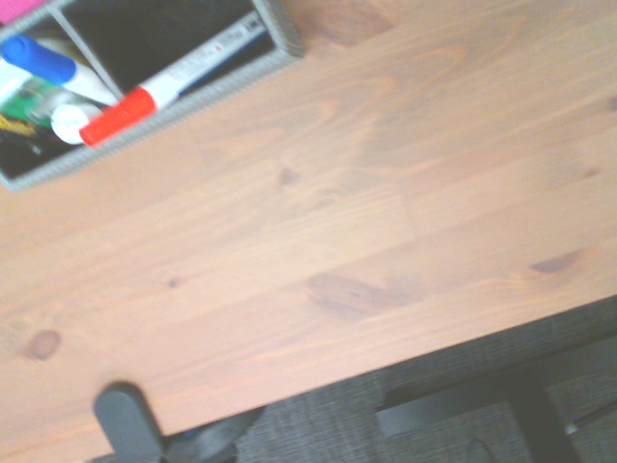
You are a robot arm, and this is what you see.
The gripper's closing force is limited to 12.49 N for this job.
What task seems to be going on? Possibly sorting or picking up markers.
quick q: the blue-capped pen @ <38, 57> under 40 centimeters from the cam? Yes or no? yes
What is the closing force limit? The closing force limit is 12.49 N.
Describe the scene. A wooden tabletop with visible knots fills most of the view, with a grey organizer holding markers and other small items at the top left. Below the table edge there is grey carpet and dark furniture parts.
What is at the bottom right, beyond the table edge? It is a dark metal frame, like a furniture leg or base, on a grey carpet.
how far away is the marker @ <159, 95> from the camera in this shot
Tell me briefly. It's 30.9 centimeters away.
